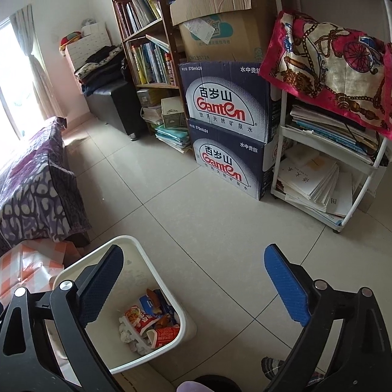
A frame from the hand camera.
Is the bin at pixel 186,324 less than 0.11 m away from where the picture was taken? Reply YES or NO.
NO.
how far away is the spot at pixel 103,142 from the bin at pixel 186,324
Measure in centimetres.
144.5 cm.
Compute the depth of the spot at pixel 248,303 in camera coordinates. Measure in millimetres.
430 mm.
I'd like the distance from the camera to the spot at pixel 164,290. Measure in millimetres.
246 mm.
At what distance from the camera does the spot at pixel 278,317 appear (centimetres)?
38.2 cm.
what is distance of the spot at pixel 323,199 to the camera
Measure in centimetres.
49.2 cm.
